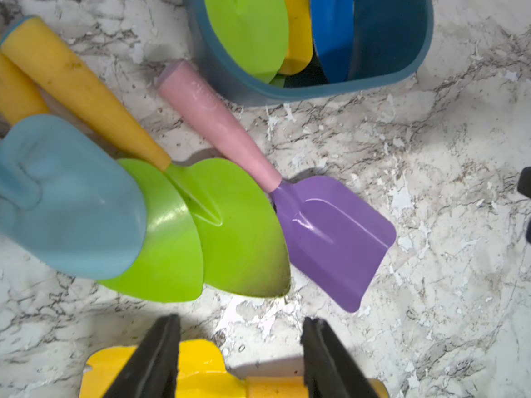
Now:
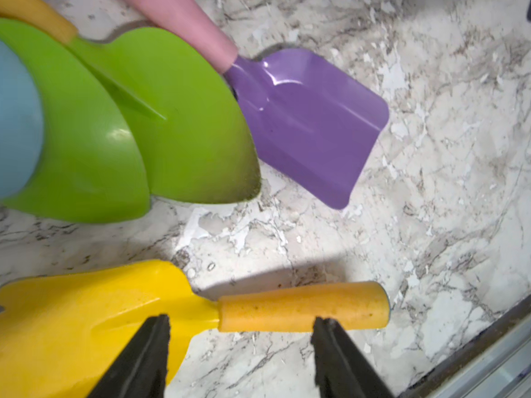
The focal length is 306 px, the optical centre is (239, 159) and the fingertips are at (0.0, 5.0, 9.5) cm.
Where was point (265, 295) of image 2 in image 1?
[284, 380]
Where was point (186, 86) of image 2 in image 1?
[241, 202]
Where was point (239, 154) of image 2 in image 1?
[275, 259]
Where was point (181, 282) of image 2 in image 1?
[218, 361]
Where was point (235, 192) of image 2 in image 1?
[269, 289]
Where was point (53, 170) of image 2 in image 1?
[141, 262]
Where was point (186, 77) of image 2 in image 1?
[242, 196]
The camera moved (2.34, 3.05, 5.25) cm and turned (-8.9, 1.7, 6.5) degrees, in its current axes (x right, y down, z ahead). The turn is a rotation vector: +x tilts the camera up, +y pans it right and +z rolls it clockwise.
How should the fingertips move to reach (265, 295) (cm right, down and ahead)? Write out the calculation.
In image 1: (284, 380)
Lens distortion: small
Corrected for the turn = (284, 380) rotated by (8.9, -1.7, -6.5) degrees = (291, 309)
Shift in x = 291 - 265 = 26 px
Pixels from centre = 291 - 239 = 52 px
Depth = (focal length * move right - pixels from centre * move ahead) / shift = (306 * 2.34 - 52 * 5.25) / 26 = (716.04 - 273) / 26 = 443.04 / 26 = 17.0 cm
Right of the camera: about 1.5 cm
Down from the camera: about 7.1 cm
Offset = (right, down, depth) - fingertips = (1.5, 7.1, 17.0) - (0.0, 5.0, 9.5) = (1.5, 2.1, 7.5) cm
Would closing now pinch that exact spot? no
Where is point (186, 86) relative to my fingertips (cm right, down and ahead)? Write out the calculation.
In image 1: (241, 202)
Lens distortion: small, but non-square pixels can throw off triangulation
Estimated depth: about 15.7 cm
Right of the camera: about -2.7 cm
Down from the camera: about -3.5 cm
Offset = (right, down, depth) - fingertips = (-2.7, -3.5, 15.7) - (0.0, 5.0, 9.5) = (-2.7, -8.5, 6.2) cm
Would closing now pinch that exact spot? no
